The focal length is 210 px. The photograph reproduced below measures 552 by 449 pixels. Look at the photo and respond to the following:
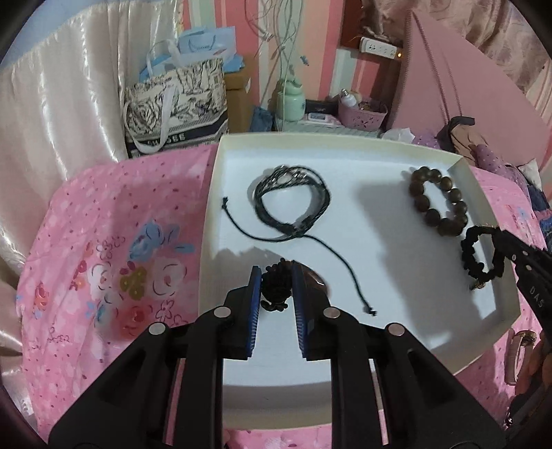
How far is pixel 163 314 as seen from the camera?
13.5 centimetres

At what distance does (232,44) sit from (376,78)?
22.86 inches

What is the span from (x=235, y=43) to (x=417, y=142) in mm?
770

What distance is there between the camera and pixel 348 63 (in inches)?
24.79

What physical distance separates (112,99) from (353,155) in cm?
36.7

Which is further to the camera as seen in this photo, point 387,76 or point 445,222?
point 387,76

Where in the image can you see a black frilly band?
(481, 254)

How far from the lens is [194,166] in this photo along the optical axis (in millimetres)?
204

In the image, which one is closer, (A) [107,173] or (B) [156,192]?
(B) [156,192]

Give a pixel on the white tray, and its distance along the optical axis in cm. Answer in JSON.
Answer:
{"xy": [345, 145], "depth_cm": 20.8}

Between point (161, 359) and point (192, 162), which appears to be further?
point (192, 162)

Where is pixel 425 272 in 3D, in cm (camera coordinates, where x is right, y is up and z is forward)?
(14.0, -4.9, 16.1)

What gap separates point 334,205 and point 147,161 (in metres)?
0.222

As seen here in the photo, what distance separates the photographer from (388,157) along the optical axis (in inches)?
8.64

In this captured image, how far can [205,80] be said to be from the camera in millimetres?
350

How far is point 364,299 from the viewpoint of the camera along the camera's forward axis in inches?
5.87

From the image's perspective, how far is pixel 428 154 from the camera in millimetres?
212

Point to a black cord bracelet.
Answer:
(291, 203)

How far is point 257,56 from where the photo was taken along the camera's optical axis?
61.0cm

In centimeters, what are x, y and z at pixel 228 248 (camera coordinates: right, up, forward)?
(-3.9, -2.2, 17.0)
